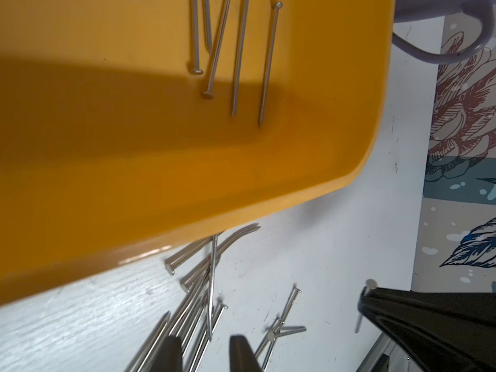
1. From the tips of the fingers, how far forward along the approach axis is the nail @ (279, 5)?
14 centimetres.
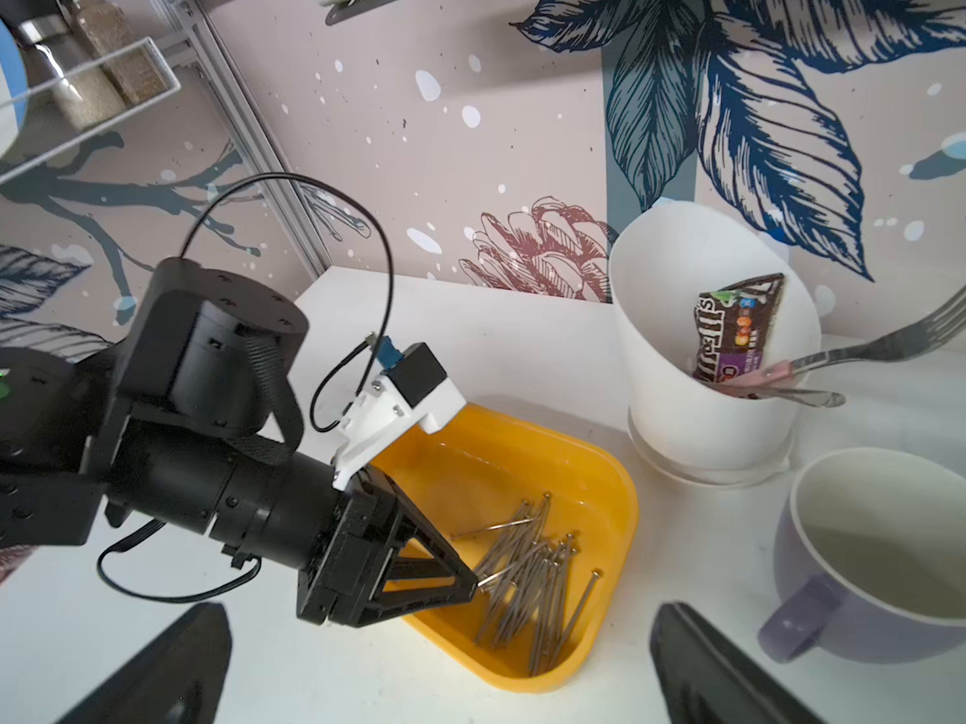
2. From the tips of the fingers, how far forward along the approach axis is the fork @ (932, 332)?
16 centimetres.
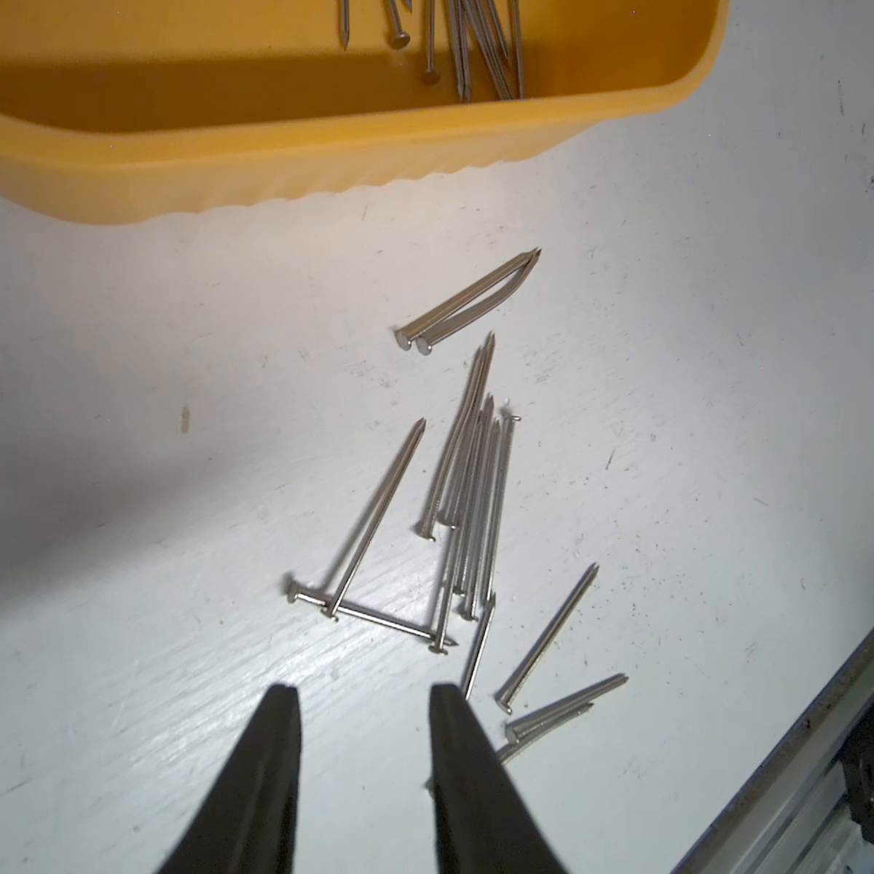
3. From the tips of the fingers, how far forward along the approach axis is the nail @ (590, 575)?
11 centimetres.
